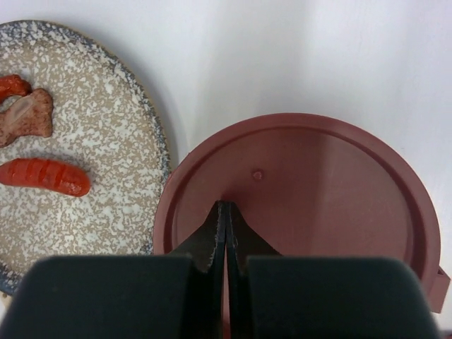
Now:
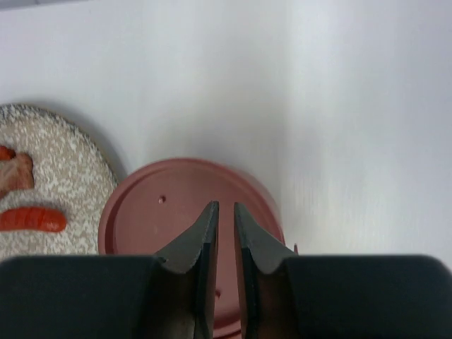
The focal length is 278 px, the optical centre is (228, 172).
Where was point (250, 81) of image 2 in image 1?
[362, 31]
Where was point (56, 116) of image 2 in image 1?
[93, 45]
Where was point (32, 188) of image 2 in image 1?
[49, 136]
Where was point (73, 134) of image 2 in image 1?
[111, 72]
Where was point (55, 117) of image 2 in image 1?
[91, 46]
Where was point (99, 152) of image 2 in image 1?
[145, 100]
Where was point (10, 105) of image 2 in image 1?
[32, 22]
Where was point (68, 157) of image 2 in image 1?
[101, 102]
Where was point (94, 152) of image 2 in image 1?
[137, 99]
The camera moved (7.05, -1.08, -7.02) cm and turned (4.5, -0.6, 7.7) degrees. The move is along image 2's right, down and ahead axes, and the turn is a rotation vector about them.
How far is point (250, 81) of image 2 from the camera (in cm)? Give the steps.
In image 1: (362, 31)
Lens distortion: small
Without the rotation = (362, 31) rotated by (-4.5, 0.6, -7.7) degrees = (342, 41)
Disparity in x = 342 - 250 = 92 px
Pixels from centre = 342 - 228 = 114 px
Depth = (focal length × move right - pixels from centre × move ahead) / disparity = (278 × 7.05 - 114 × (-7.02)) / 92 = (1959.9 - (-800.28)) / 92 = 2760.18 / 92 = 30.0 cm
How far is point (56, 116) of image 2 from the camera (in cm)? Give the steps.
In image 1: (93, 45)
Lens distortion: small
Without the rotation = (93, 45) rotated by (-4.5, 0.6, -7.7) degrees = (87, 89)
Disparity in x = 87 - 56 = 31 px
Pixels from centre = 87 - 228 = -141 px
Depth = (focal length × move right - pixels from centre × move ahead) / disparity = (278 × 7.05 - (-141) × (-7.02)) / 31 = (1959.9 - 989.82) / 31 = 970.08 / 31 = 31.3 cm
